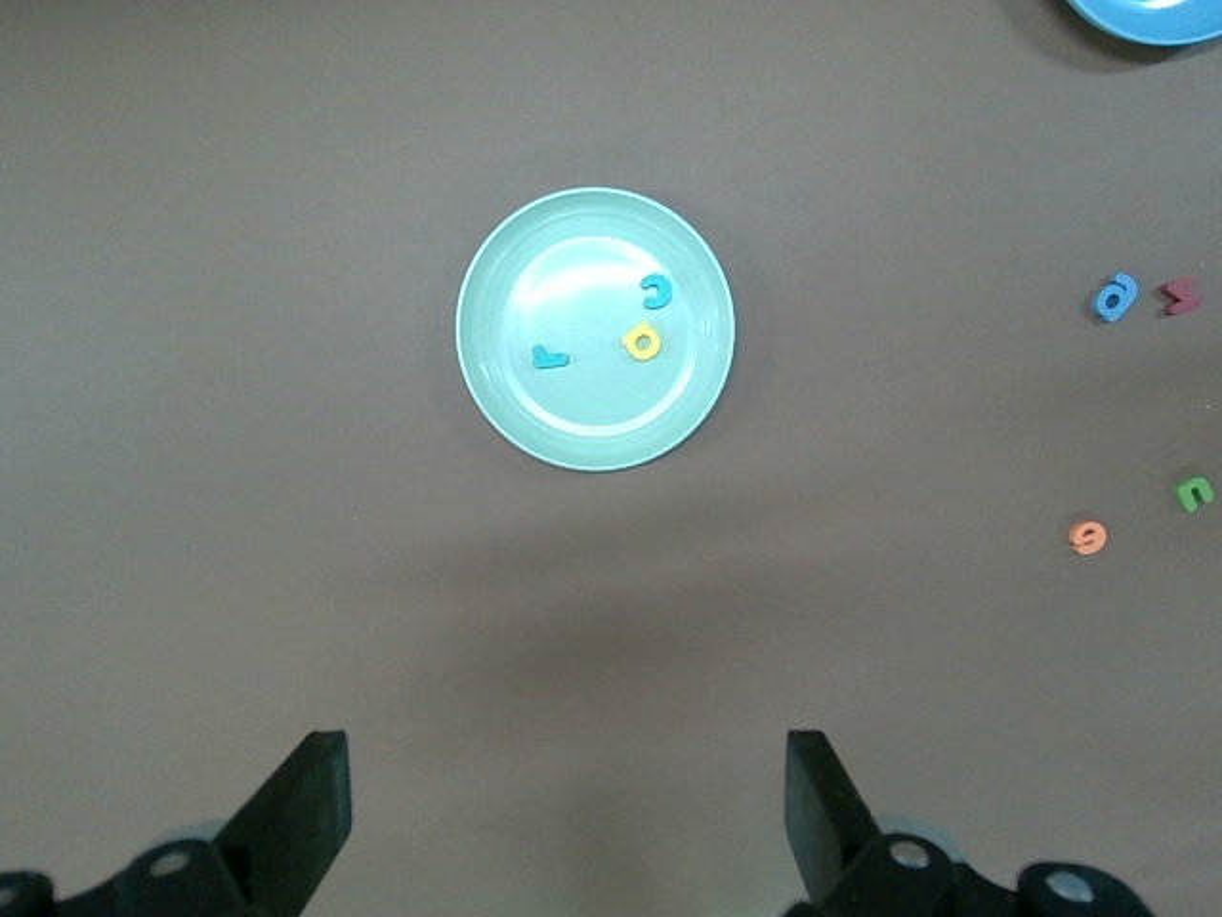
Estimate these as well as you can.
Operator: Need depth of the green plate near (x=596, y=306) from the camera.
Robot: 54.0 centimeters
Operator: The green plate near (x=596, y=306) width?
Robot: 19.7 centimeters
